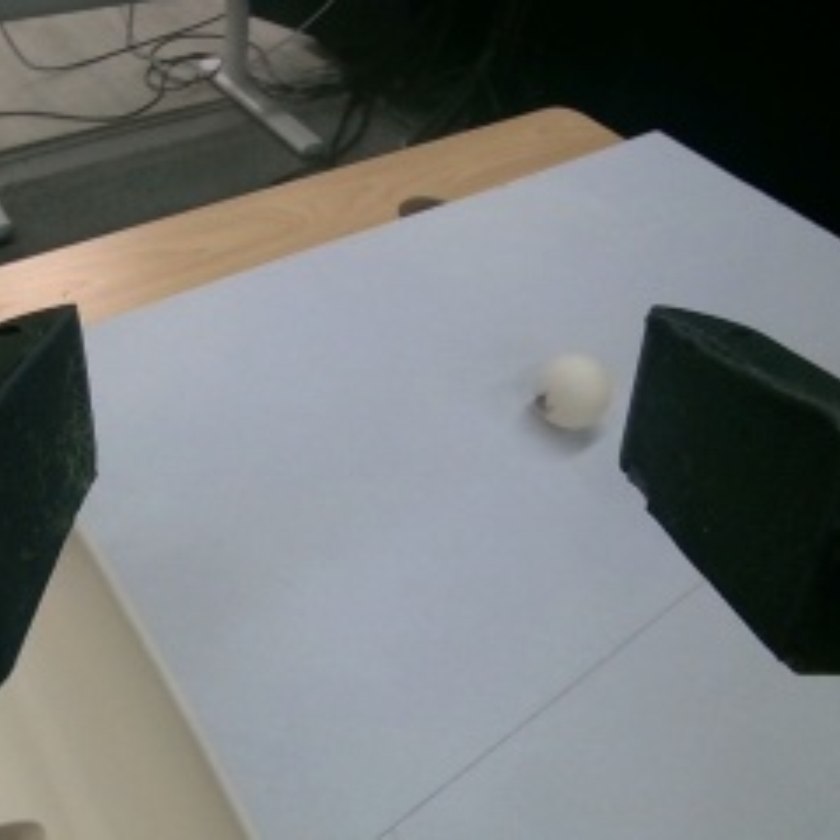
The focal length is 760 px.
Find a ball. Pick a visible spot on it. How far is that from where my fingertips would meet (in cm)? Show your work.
Where the fingertips would meet: at (344, 387), depth ≈ 10.8 cm
Ball: at (575, 390), depth ≈ 39.0 cm
Ahead = object depth − fingertip depth = 39.0 − 10.8 = 28.2 cm
Right of the fingertips ≈ 13.1 cm
Down from the fingertips ≈ -1.1 cm
Straight-line distance = √(ahead² + right² + down²) = √(28.2² + 13.1² + (-1.1)²) = 31.1 cm
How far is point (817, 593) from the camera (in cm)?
7.9
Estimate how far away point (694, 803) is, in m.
0.29
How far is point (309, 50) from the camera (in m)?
2.34
